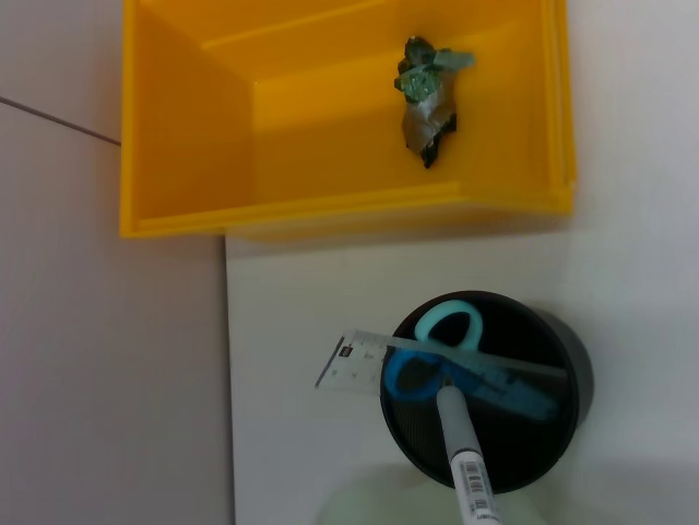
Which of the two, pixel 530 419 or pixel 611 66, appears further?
pixel 611 66

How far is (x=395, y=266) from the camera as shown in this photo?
41.3 centimetres

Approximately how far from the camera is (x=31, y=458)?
0.318m

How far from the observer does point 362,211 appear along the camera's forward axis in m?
0.296

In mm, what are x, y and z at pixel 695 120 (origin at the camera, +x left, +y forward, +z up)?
(-184, 351, 76)

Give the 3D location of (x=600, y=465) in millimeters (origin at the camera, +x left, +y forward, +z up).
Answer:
(-135, 352, -105)

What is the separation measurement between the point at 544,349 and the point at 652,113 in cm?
14.6

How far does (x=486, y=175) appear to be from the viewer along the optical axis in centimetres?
39.4

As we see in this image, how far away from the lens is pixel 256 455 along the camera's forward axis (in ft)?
1.453

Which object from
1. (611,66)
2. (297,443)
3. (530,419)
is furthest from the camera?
(297,443)

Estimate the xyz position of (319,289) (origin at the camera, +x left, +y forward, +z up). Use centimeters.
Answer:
(1.5, 43.5, -1.6)

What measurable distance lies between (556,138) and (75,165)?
248mm

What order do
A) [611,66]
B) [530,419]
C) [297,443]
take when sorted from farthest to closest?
[297,443]
[611,66]
[530,419]

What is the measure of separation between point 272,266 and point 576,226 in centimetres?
19.6

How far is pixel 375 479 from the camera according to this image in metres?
0.405

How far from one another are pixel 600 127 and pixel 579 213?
4.9 centimetres

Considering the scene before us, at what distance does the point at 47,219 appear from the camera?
0.339 m

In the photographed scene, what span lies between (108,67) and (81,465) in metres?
0.222

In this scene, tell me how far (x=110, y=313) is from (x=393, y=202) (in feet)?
0.593

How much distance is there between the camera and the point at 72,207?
355mm

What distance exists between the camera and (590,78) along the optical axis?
1.233 feet

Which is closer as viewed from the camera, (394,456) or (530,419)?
(530,419)

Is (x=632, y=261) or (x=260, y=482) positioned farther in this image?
(x=260, y=482)
